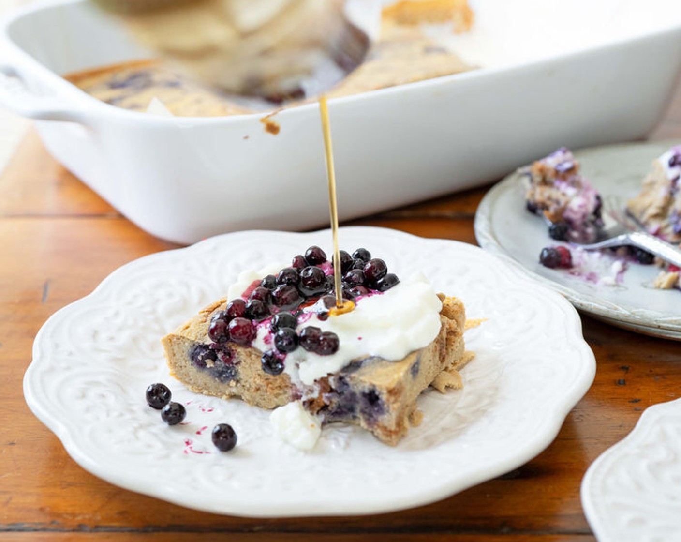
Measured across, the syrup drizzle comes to 0.3 cm.
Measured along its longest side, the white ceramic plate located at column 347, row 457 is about 21.8 cm.
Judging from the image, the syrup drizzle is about 8.5 cm long.
